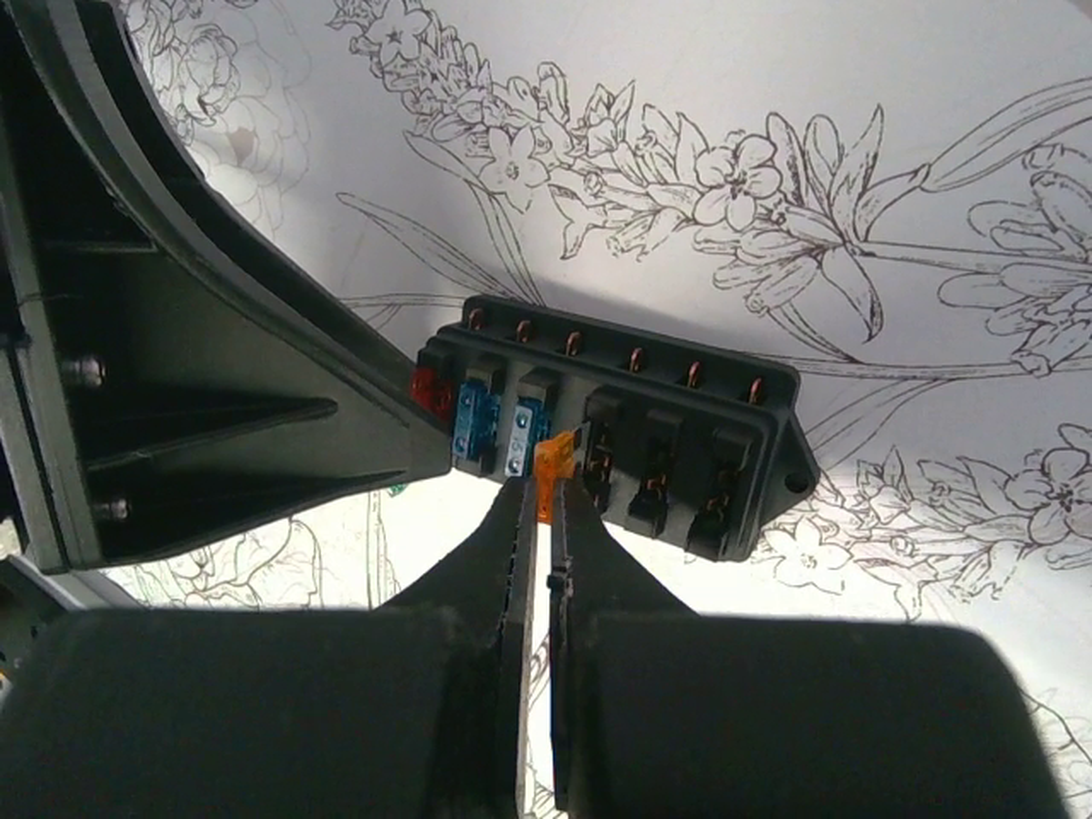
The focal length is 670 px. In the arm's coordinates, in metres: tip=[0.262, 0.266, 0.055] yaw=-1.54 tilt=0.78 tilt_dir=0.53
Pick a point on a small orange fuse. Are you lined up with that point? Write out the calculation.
Small orange fuse: pixel (551, 458)
Going straight down, the gripper lands at: (607, 443)
Gap right in the picture ~ 0.007 m (as if seen from straight overhead; perspective puts the point's pixel left of the landing spot)
Gap up in the picture ~ 0.009 m (as if seen from straight overhead; perspective puts the point's pixel below the landing spot)
Picture right, in the arm's axes = (cos(yaw), sin(yaw)) = (cos(-1.54), sin(-1.54)) = (0.031, -1.000)
Picture up, in the arm's axes = (-sin(yaw), cos(yaw)) = (1.000, 0.031)
Move = gap right * picture right + gap up * picture up = 0.007 * (0.031, -1.000) + 0.009 * (1.000, 0.031) = (0.009, -0.007) m
Goal = tip + move = (0.262, 0.266) + (0.009, -0.007) = (0.271, 0.259) m
Distance to move = sqrt(0.009**2 + (-0.007)**2) = 0.011 m
Lined up (within 0.02 m)? 0.011 < 0.02, so yes
